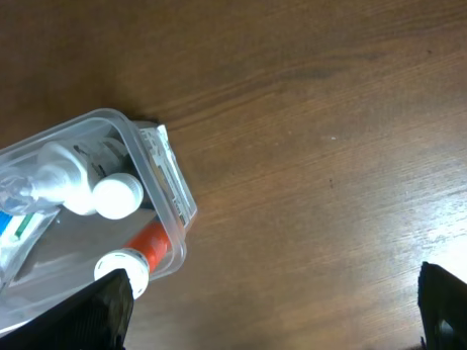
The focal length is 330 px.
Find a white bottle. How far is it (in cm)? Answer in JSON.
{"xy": [32, 188], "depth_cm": 21.5}
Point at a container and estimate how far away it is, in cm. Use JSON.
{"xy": [79, 238], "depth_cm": 35.7}
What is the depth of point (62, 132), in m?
0.236
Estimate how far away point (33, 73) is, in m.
0.328
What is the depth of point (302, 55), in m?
0.310
